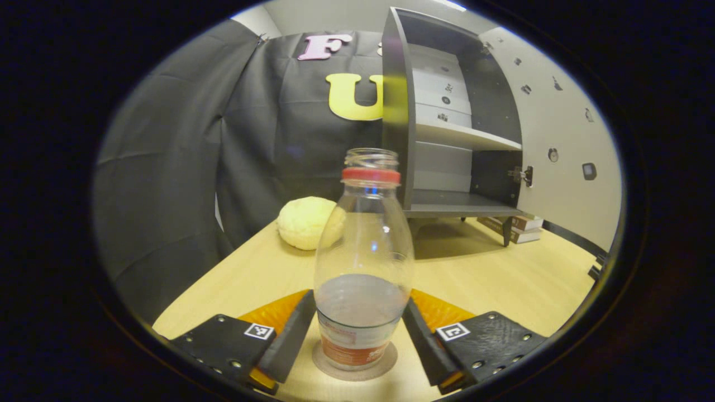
<question>At what distance from the camera does the spot at pixel x=443, y=103 appear? No need to be exact.</question>
<answer>Somewhere near 22 inches.</answer>
<question>What's the depth to the spot at pixel x=373, y=123? No need to be exact.</question>
<answer>Estimated at 27 inches.</answer>
<question>Find the depth of the spot at pixel x=261, y=191. No need to be exact.</question>
<answer>Somewhere near 28 inches.</answer>
